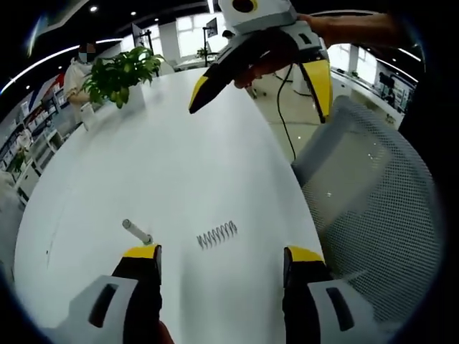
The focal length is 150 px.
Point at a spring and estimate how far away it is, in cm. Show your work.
Location: (216, 234)
Edges: (199, 244), (236, 226)
Span in the image = √((236 - 199)² + (244 - 226)²) = 41 px
Actual span ≈ 5.4 cm
Distance from the camera = focal length · actual span / span in the image = 150 · 5.4 / 41 = 19.8 cm
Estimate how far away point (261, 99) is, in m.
2.538
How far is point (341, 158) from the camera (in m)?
0.190
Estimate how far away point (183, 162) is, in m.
0.289
